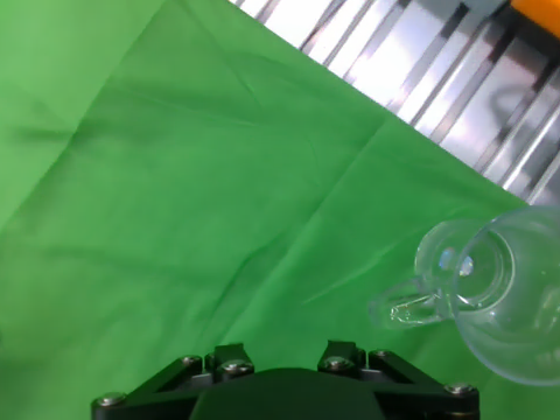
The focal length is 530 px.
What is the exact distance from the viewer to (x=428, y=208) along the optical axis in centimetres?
38.8

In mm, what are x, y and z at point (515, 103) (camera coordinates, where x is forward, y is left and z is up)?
(390, -176, 80)

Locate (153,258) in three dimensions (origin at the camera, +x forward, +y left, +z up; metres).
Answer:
(0.392, 0.093, -0.036)

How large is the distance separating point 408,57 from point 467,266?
0.161 meters

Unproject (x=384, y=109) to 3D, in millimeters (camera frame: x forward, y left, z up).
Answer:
(388, -77, 75)

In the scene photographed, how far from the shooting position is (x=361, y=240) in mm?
389

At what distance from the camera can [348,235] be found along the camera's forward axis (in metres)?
0.389

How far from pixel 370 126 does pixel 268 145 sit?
0.251ft

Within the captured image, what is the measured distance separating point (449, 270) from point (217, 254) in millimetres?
172

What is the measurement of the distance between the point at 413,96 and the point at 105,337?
290 millimetres

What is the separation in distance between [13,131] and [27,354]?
0.535ft

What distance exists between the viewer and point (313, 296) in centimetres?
39.1

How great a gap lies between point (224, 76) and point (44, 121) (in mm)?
135

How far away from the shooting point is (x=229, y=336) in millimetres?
392

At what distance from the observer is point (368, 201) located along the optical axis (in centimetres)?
38.8

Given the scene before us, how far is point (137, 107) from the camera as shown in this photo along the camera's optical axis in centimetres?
38.9

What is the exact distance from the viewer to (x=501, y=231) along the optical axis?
38.6 centimetres

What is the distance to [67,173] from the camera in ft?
1.283
